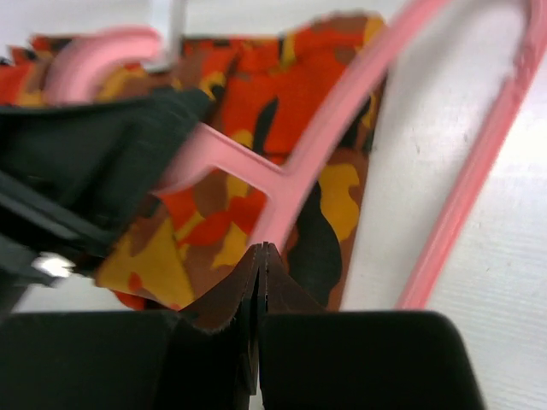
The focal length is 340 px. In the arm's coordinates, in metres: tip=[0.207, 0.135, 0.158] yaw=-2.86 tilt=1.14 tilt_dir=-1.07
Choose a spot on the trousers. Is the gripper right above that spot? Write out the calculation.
Trousers: pixel (256, 102)
Going straight down, the gripper lands at: (326, 261)
Offset right in the picture ≈ -0.058 m
Offset up in the picture ≈ 0.135 m
Picture right, in the arm's axes = (cos(yaw), sin(yaw)) = (cos(-2.86), sin(-2.86)) = (-0.961, -0.278)
Picture up, in the arm's axes = (-sin(yaw), cos(yaw)) = (0.278, -0.961)
Move = offset right × picture right + offset up × picture up = -0.058 × (-0.961, -0.278) + 0.135 × (0.278, -0.961) = (0.093, -0.114) m
Target = tip + move = (0.207, 0.135) + (0.093, -0.114) = (0.300, 0.021) m
Distance to move = √(0.093² + (-0.114)²) = 0.147 m
Lined up (within 0.02 m)? 0.147 ≥ 0.02, so no
